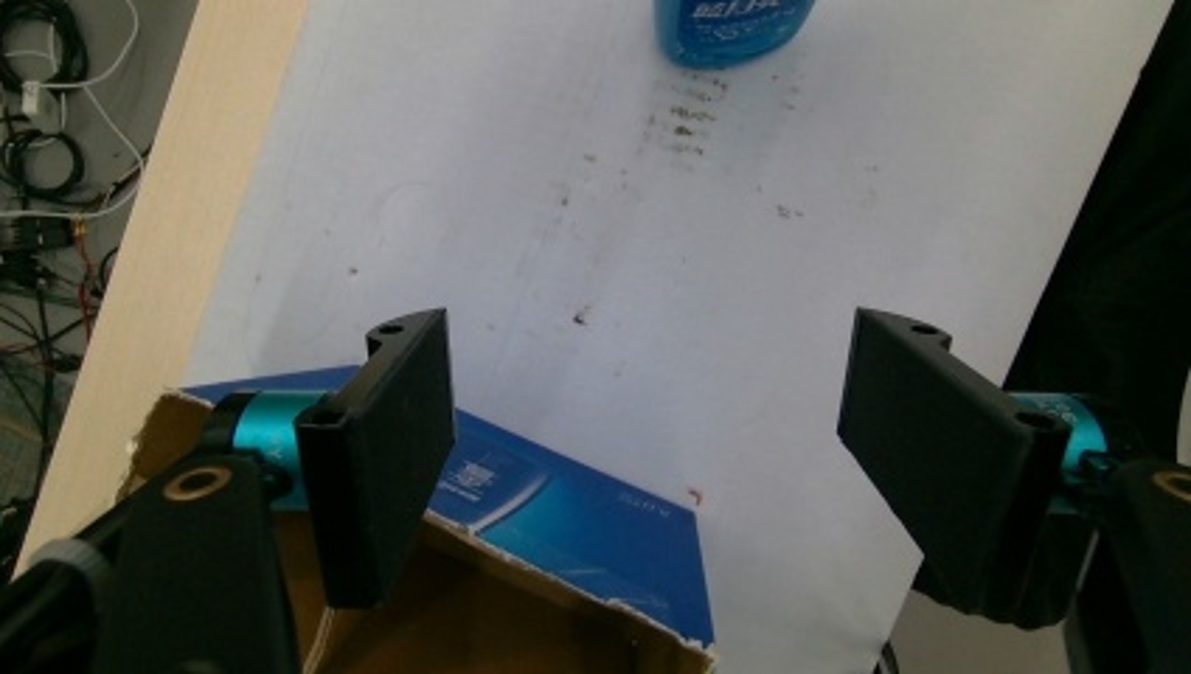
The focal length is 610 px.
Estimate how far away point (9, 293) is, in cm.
113.2
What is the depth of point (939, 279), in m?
0.37
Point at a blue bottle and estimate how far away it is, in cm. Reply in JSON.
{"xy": [712, 35], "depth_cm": 35.3}
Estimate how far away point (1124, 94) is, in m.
0.36
